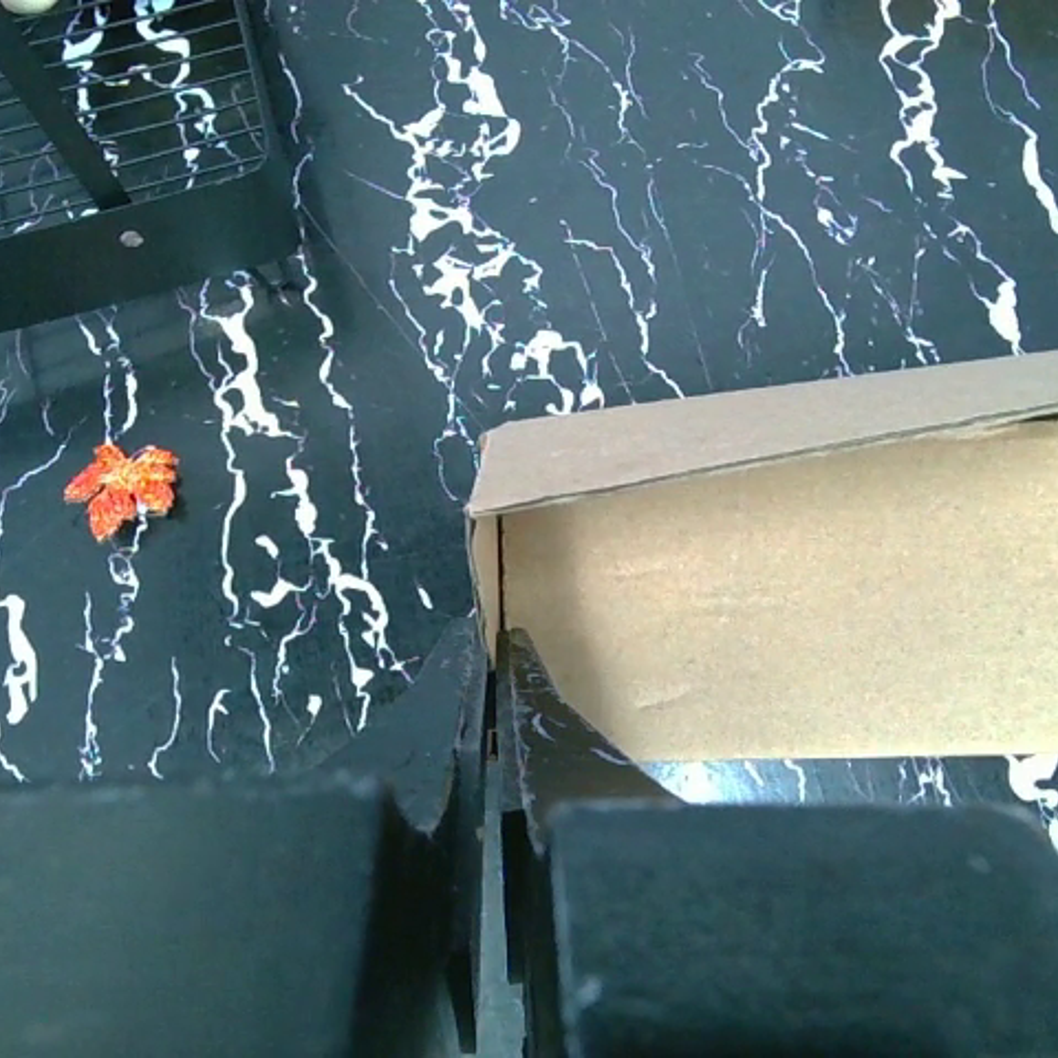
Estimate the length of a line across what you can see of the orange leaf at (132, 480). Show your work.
Real size ≈ 4.4 cm
Edges: (81, 503), (178, 460)
Size in the image = √((178 - 81)² + (503 - 460)²) = 106 px
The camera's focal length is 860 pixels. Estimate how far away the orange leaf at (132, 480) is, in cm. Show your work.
Distance = focal length · real size / size in the image = 860 · 4.4 / 106 = 35.7 cm
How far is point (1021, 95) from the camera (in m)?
0.38
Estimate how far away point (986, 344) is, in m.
0.35
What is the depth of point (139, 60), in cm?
42.2
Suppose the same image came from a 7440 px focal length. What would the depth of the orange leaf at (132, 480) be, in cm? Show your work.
Distance = focal length · real size / size in the image = 7440 · 4.4 / 106 = 308.8 cm
